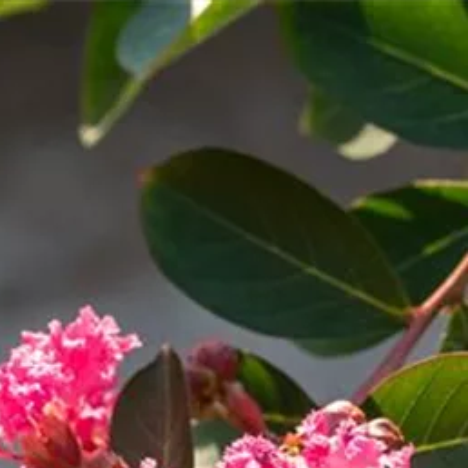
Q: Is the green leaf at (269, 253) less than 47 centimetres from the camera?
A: no
